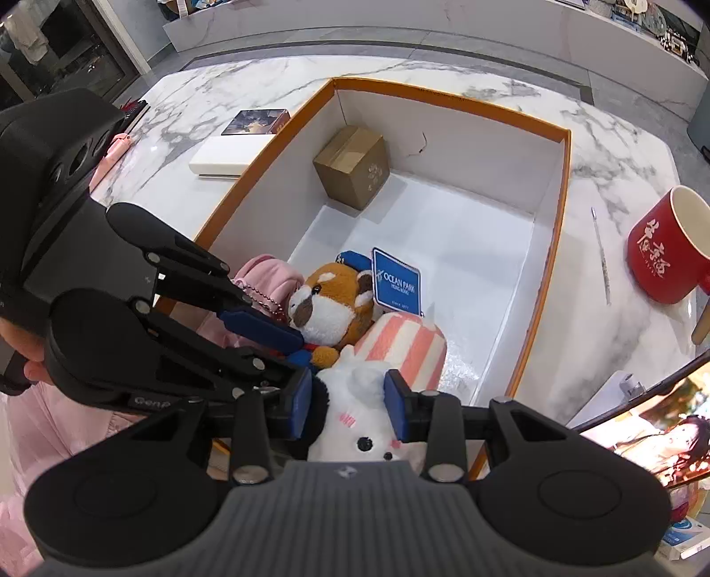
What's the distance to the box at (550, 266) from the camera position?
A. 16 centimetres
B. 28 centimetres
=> A
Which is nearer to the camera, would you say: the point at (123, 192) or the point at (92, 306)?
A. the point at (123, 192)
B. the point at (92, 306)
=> B
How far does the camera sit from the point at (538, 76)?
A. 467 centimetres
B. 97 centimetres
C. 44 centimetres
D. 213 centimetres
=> B
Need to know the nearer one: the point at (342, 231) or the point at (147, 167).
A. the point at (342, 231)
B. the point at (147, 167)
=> A
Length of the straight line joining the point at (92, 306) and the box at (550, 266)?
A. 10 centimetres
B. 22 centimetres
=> B
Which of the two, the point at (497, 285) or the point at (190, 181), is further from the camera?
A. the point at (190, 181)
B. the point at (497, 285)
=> A
